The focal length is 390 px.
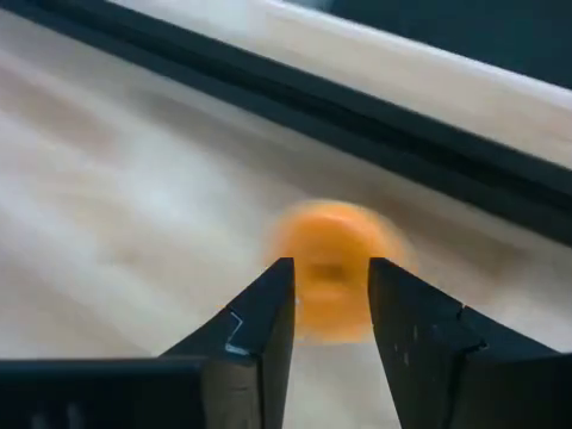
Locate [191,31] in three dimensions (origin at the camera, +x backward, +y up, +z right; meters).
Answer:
(-0.160, 0.075, -0.039)

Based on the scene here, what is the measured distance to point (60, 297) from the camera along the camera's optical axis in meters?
0.230

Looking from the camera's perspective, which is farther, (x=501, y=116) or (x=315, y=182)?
(x=315, y=182)

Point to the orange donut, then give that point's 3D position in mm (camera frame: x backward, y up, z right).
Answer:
(331,284), at (-140, -25, 17)

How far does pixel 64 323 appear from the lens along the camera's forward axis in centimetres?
23.0

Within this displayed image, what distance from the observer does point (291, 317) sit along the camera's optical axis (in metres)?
0.085

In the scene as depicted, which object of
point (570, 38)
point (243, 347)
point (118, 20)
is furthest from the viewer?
point (118, 20)

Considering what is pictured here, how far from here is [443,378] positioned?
0.066m

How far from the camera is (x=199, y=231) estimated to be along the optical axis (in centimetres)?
18.6

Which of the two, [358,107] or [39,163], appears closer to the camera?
[358,107]

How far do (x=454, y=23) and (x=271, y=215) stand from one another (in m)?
0.101

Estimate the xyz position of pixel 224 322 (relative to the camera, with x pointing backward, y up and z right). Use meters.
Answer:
(-0.070, -0.019, -0.011)

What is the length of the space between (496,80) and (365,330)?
98mm

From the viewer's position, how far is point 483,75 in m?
0.131

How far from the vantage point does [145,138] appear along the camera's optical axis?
0.641 feet

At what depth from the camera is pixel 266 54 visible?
163mm

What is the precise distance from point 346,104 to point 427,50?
1.46 inches

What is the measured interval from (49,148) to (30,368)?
225 millimetres
